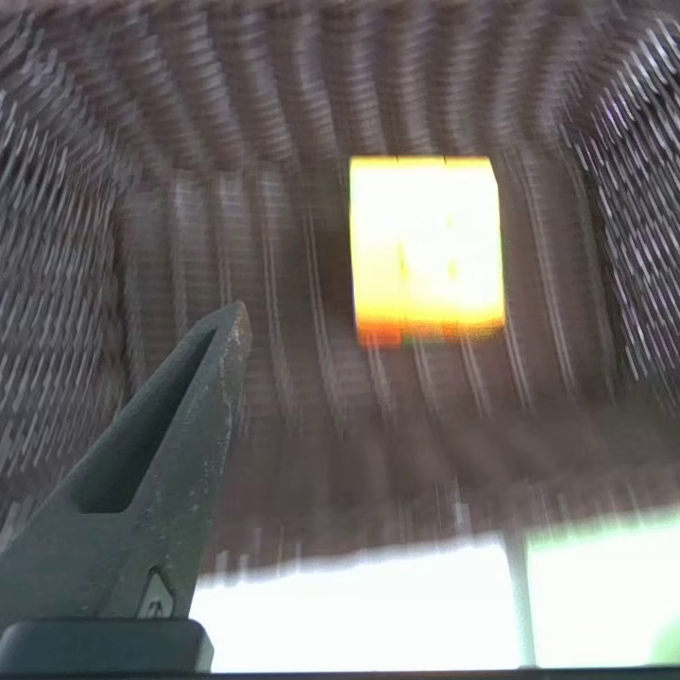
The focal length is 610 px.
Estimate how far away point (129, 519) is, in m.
0.07
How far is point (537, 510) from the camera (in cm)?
19.1
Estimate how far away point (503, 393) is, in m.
0.29
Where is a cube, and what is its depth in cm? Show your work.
Position in the image: (426, 247)
Edge pixels: (351, 252), (501, 243)
Size in pixels = √((501 - 351)² + (252 - 243)²) = 150 px
Actual size ≈ 6.0 cm
Distance = focal length × actual size / size in pixels = 610 × 6.0 / 150 = 24.4 cm
